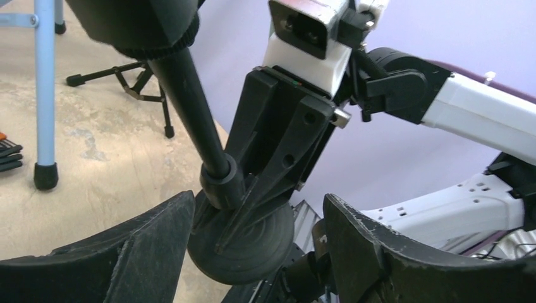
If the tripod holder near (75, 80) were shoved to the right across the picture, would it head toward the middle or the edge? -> the middle
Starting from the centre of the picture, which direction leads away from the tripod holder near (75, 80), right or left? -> right
